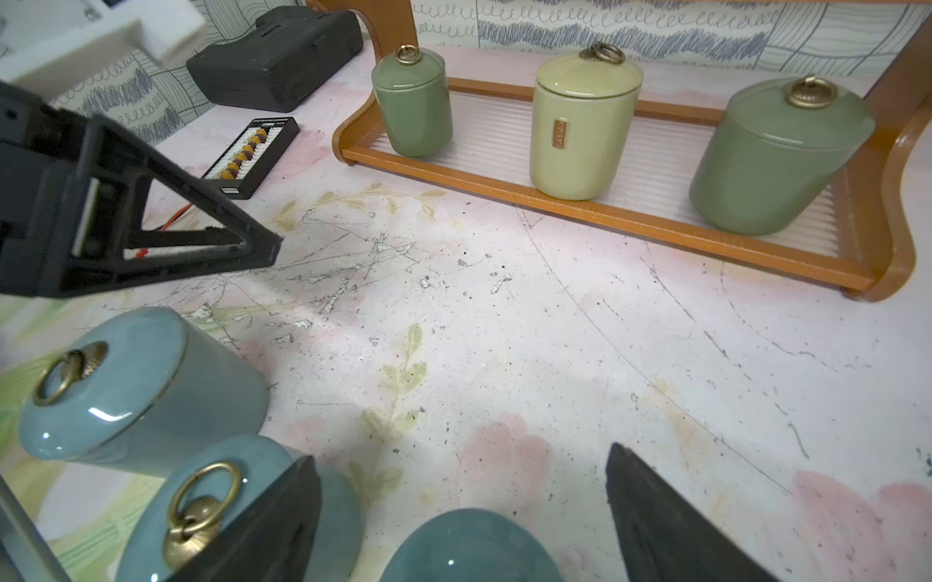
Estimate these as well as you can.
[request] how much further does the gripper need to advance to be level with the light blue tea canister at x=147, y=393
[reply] about 5.9 centimetres
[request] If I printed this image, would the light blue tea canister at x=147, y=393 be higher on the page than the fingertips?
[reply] yes
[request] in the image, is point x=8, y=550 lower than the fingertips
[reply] yes
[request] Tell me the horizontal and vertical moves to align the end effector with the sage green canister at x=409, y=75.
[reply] 5.1 centimetres to the left and 11.4 centimetres up
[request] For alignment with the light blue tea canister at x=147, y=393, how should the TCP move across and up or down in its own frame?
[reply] 15.8 centimetres to the left and 3.0 centimetres down
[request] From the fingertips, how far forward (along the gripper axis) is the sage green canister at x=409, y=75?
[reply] about 29.0 centimetres
